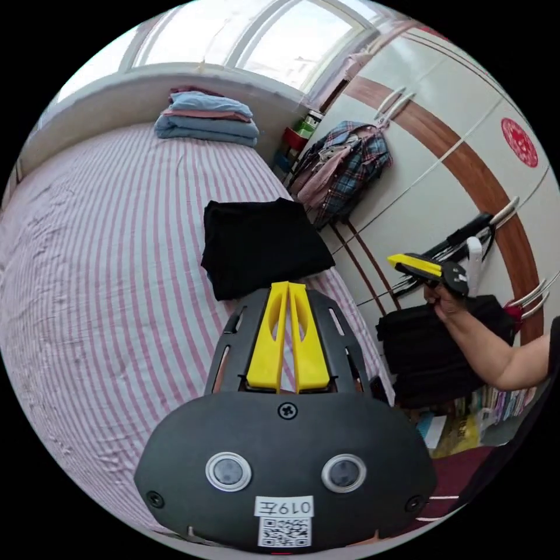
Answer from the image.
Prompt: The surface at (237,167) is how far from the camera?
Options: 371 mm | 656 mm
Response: 656 mm

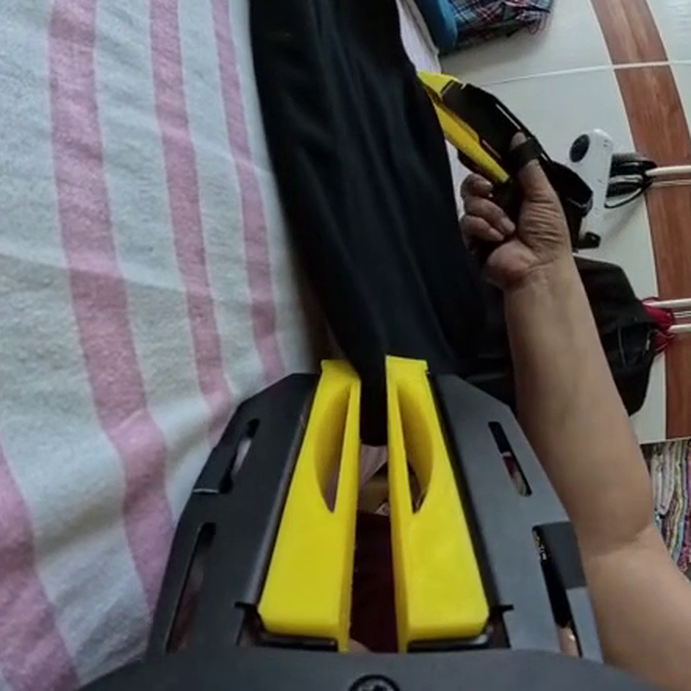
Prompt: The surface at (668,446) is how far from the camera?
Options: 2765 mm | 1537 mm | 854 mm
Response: 1537 mm

